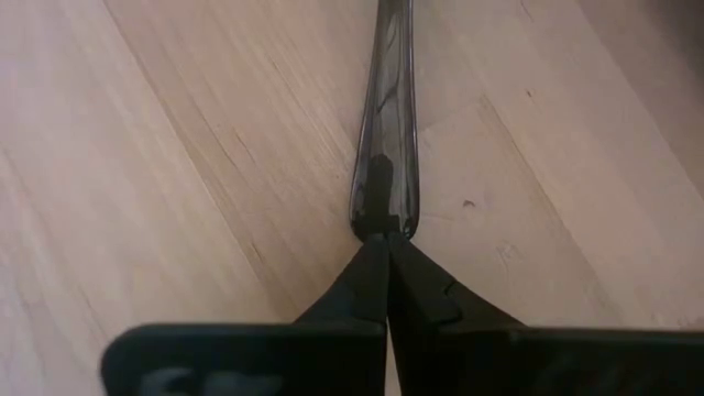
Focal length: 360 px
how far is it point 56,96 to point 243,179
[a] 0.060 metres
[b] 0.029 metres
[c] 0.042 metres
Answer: [a] 0.060 metres
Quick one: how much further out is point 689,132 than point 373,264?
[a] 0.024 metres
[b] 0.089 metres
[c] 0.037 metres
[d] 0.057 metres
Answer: [c] 0.037 metres
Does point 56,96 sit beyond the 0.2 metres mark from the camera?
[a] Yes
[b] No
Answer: [b] No
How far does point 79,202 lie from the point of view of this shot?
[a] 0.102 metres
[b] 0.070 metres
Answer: [a] 0.102 metres
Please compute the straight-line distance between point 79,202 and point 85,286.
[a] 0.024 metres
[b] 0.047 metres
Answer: [a] 0.024 metres
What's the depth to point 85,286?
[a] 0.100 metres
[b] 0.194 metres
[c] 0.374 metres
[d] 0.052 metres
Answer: [a] 0.100 metres
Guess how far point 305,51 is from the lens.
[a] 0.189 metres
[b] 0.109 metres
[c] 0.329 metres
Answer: [b] 0.109 metres
